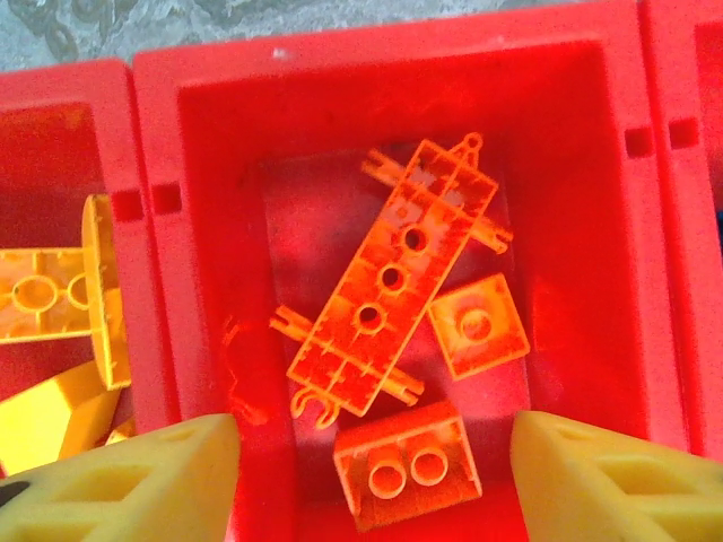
As the wrist camera sees it, which direction, right or left, brings the gripper toward contact with the square one-stud brick at (477,324)? Answer: right
To turn away from the square one-stud brick at (477,324), should the wrist camera pan right or left? Answer: left
